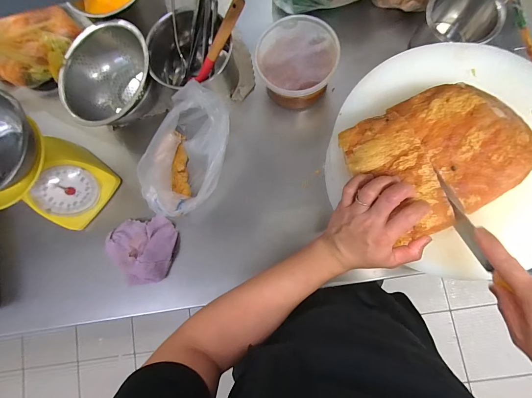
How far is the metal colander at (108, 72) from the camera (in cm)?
54.6
